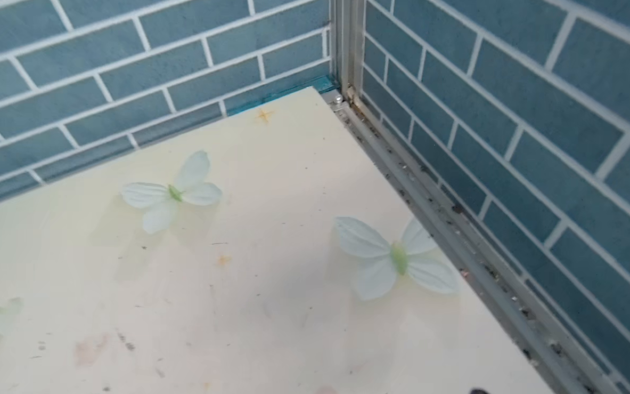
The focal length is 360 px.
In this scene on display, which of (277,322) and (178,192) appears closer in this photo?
(277,322)

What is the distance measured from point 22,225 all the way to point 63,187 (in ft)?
0.186

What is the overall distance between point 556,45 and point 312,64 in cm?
31.2

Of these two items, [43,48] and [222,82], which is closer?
[43,48]

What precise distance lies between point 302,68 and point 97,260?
0.343 m

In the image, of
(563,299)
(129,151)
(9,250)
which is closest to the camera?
(563,299)

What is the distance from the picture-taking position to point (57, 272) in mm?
333

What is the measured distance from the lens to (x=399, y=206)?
14.38 inches

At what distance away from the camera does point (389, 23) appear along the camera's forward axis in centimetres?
41.6

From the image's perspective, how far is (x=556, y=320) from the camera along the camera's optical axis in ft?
1.109

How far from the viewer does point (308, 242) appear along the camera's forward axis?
343 mm

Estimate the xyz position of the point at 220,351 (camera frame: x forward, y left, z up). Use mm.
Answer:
(284, 78, -118)

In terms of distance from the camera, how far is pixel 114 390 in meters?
0.267

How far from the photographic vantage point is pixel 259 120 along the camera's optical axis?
0.454m

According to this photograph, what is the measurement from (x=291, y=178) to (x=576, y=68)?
24.7 centimetres

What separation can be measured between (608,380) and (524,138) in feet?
0.631

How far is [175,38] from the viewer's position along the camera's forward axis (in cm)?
39.9

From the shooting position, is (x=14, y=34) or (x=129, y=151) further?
(x=129, y=151)

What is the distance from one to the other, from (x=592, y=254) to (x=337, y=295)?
0.625 ft

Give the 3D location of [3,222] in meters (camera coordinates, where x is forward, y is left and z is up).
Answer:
(0.376, 0.357, -0.028)

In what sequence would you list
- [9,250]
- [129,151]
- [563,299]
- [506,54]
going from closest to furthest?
[506,54], [563,299], [9,250], [129,151]

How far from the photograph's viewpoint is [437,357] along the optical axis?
11.01 inches

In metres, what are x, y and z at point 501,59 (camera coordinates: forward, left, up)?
(0.296, -0.142, 0.099)
